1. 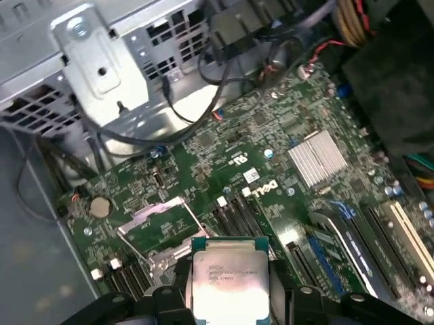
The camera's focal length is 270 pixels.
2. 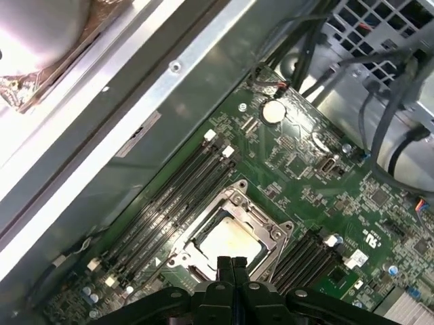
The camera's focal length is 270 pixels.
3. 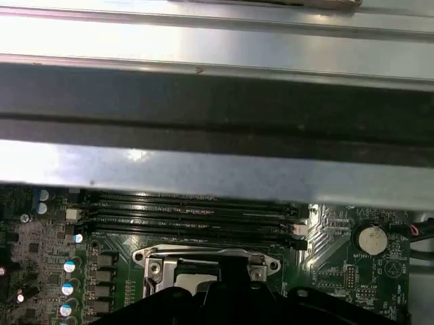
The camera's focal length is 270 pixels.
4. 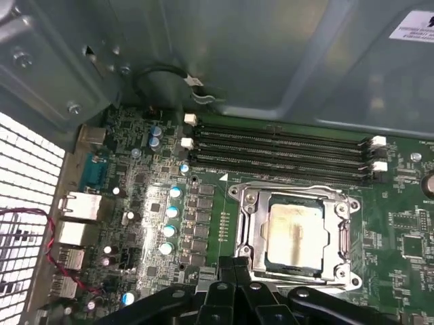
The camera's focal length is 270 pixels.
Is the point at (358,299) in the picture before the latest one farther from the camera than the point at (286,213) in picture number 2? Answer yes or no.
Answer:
no
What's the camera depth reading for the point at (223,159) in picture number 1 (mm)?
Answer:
269 mm
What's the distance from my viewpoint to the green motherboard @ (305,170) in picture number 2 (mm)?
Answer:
241 mm
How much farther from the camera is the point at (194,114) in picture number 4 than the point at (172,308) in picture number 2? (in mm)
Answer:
108 mm
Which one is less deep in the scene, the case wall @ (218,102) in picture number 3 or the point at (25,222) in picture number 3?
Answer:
the case wall @ (218,102) in picture number 3
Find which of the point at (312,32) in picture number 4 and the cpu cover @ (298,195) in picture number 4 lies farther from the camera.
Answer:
the cpu cover @ (298,195) in picture number 4
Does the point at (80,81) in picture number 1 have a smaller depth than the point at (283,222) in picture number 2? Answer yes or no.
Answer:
yes
